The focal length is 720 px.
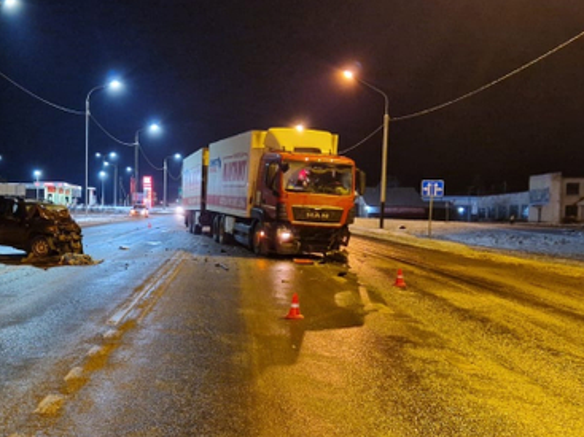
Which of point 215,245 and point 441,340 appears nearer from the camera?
point 441,340

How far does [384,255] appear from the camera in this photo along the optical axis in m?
26.9

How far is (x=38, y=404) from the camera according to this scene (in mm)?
5527

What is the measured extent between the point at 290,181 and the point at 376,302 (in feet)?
28.0

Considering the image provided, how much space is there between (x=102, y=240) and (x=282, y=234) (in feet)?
36.9

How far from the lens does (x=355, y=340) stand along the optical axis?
9175mm

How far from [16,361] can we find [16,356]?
22 centimetres

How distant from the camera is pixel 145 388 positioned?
6.22 metres

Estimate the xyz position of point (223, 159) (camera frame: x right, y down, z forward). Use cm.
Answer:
(-272, -229, 2826)

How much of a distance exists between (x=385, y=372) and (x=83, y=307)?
536 cm

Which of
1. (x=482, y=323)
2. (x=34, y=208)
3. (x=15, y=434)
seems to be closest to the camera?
(x=15, y=434)

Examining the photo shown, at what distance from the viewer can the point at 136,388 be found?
20.3 feet

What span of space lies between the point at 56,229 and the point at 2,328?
10138 mm

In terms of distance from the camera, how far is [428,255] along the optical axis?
28014 mm

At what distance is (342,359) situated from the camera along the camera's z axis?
26.1ft

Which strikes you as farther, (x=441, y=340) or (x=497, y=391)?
(x=441, y=340)

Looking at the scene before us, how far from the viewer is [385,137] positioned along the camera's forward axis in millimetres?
46127

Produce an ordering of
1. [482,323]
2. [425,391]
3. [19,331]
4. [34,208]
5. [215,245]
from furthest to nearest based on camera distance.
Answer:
[215,245] > [34,208] > [482,323] > [19,331] > [425,391]

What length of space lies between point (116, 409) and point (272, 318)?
5166 mm

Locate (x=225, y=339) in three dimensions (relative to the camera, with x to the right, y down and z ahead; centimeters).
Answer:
(-83, 150, 881)

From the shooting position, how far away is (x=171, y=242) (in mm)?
29507

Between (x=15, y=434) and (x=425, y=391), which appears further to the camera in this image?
(x=425, y=391)

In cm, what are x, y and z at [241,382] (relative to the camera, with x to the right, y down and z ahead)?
(-48, 155, 671)
